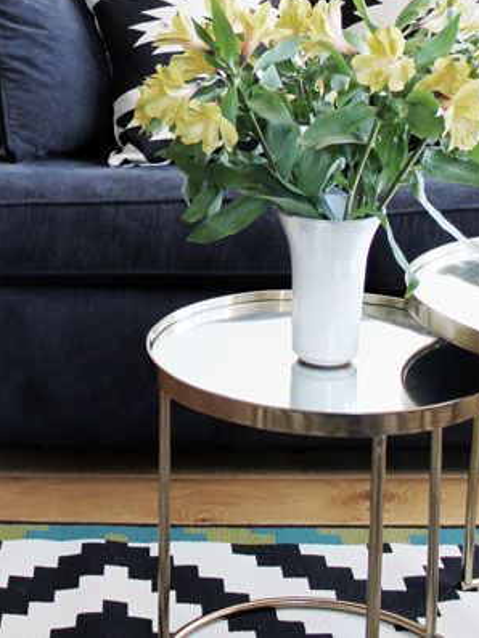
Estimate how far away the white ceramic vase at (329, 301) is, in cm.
129.9
